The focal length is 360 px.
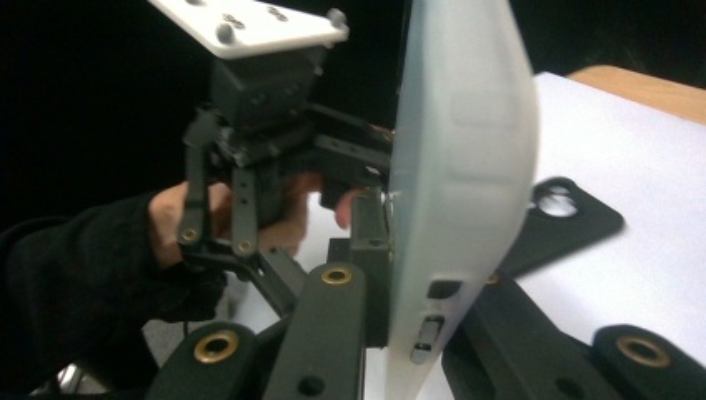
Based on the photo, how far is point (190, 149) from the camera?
0.173 m

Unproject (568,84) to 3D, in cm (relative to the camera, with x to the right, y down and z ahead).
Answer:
(29.5, -15.7, 49.0)

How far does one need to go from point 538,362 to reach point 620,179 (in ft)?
1.183

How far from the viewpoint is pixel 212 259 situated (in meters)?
0.146

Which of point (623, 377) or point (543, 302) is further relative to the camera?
point (543, 302)

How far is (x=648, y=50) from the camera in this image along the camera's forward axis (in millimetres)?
1199

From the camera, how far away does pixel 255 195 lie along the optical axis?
0.538ft

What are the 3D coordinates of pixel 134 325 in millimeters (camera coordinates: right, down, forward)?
(-163, 94, 268)

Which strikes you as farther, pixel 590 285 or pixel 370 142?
pixel 590 285

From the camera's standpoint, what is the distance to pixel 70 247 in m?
0.240

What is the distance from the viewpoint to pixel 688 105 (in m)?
0.418

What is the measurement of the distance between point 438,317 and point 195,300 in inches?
9.51

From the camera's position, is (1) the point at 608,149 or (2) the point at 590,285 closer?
(2) the point at 590,285

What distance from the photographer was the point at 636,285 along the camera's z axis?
0.824ft

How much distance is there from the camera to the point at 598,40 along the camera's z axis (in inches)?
50.29

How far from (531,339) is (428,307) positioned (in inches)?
0.65

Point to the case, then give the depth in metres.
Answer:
(458,165), 0.045 metres

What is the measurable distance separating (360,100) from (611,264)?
2.654 feet
